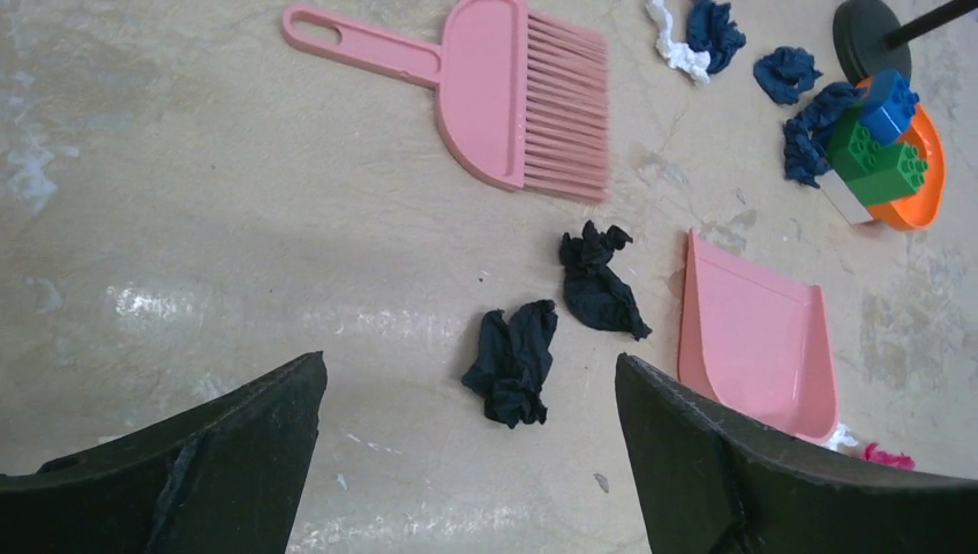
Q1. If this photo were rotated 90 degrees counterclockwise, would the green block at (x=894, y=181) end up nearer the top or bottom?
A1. top

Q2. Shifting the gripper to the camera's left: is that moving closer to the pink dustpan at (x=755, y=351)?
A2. no

